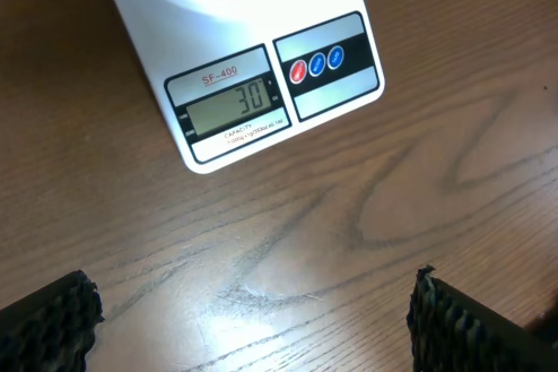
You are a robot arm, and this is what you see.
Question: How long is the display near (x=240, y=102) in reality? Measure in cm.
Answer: 5 cm

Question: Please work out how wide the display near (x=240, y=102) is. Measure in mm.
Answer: 19 mm

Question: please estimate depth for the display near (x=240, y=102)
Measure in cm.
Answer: 23 cm

